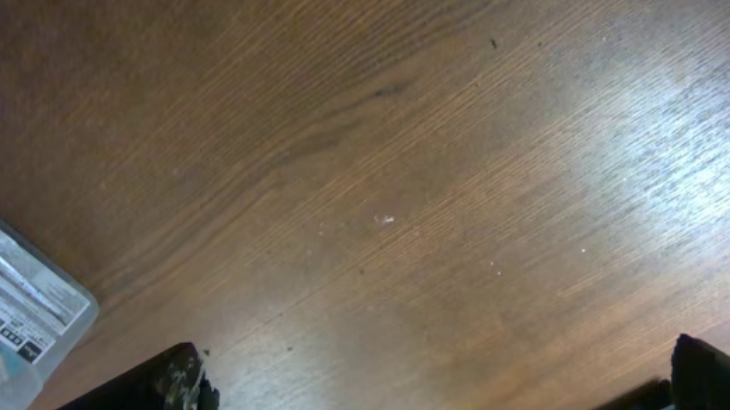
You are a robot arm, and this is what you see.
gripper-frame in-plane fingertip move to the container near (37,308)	left 23 cm / down 10 cm
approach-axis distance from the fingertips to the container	14 cm
